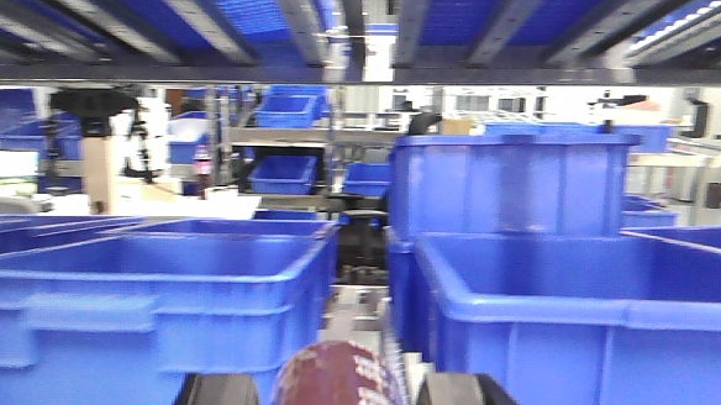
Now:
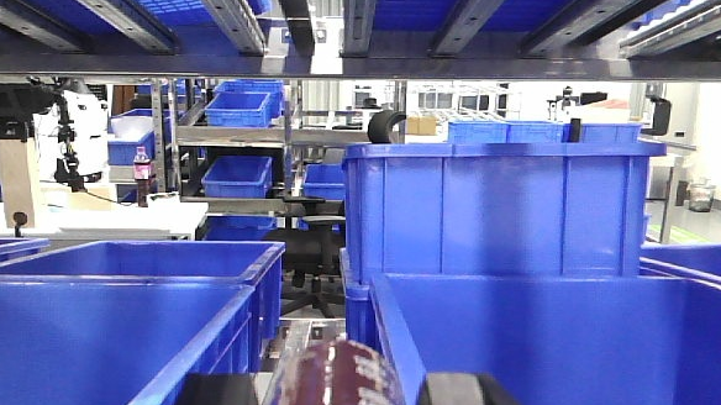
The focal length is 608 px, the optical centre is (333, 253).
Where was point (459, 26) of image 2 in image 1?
[487, 43]
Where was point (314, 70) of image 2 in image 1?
[366, 79]
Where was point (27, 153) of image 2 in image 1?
[106, 150]
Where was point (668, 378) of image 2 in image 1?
hidden
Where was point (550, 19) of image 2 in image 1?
[566, 33]
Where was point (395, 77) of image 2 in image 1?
[434, 82]
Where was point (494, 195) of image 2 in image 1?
[512, 179]
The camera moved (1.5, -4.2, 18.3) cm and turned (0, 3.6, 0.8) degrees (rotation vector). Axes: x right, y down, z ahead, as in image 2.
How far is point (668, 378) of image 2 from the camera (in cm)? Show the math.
Same point in image 1: hidden, so can't triangulate
Depth by eye ≈ 65.4 cm
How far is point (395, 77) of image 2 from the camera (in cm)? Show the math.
Same point in image 1: (434, 82)
Lens distortion: small
Corrected for the turn = (434, 82) rotated by (0, -3.6, -0.8) degrees = (393, 82)
Shift in y = 82 - 77 = 5 px, too small to triangulate
Depth by eye ≈ 97.6 cm
